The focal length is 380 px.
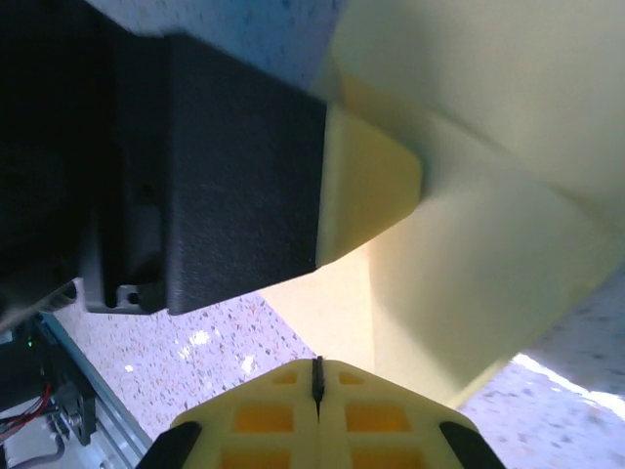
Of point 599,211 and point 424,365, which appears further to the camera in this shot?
point 424,365

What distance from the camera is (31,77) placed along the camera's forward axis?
0.202 feet

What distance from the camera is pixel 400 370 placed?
126 mm

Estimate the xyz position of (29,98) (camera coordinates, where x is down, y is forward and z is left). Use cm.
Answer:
(-2.3, 6.1, 4.6)

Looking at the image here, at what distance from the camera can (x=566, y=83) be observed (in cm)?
8.4

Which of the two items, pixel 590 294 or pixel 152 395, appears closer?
pixel 590 294

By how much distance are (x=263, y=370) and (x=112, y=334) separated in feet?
0.549

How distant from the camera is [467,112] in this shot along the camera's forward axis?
0.098 meters

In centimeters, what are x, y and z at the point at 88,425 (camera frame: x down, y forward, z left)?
(17.1, 34.6, 20.7)

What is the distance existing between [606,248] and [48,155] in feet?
0.381

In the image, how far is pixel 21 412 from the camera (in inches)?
14.77

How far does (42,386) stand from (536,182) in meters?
0.451

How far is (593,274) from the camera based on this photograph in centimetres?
8.7

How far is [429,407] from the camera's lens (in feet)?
0.219

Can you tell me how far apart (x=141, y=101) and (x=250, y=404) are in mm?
63

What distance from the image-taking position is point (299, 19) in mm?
126

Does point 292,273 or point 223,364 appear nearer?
point 292,273
